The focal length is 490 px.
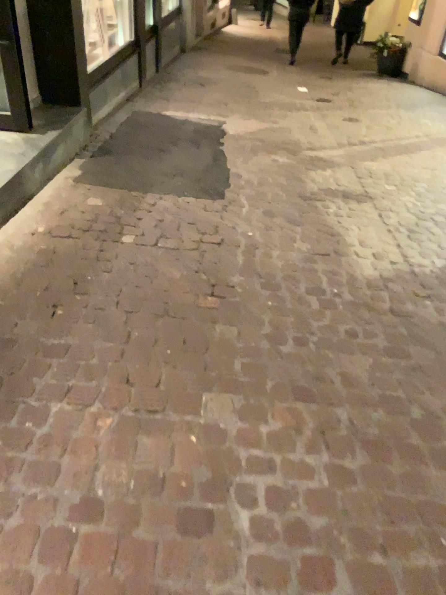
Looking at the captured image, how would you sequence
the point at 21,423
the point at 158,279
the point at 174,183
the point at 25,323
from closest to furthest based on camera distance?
the point at 21,423, the point at 25,323, the point at 158,279, the point at 174,183

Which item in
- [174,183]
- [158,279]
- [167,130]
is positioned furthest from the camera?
[167,130]

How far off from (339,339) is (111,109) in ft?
12.3

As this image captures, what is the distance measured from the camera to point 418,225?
312 cm

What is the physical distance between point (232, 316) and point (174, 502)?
0.93m

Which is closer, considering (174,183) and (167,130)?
(174,183)

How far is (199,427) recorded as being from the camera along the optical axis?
156 centimetres

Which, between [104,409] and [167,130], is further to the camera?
[167,130]

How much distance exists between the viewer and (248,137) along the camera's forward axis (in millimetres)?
4539

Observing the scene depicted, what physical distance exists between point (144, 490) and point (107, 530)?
0.14m

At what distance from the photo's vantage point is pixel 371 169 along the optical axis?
13.2ft

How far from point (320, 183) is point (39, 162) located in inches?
77.3

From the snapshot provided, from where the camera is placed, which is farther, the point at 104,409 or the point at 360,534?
the point at 104,409

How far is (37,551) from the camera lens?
118 cm

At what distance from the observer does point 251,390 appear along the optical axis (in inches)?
68.0

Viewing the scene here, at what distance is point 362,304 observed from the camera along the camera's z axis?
229 cm

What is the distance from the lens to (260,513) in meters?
1.33

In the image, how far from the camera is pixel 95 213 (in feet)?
9.34

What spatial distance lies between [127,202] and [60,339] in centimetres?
140

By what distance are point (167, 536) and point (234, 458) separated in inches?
12.3

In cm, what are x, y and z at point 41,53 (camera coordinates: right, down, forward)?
(-132, -174, 358)

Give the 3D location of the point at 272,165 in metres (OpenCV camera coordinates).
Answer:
(0.40, -1.01, 3.90)

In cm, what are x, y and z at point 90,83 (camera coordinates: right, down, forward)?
(-107, -169, 398)
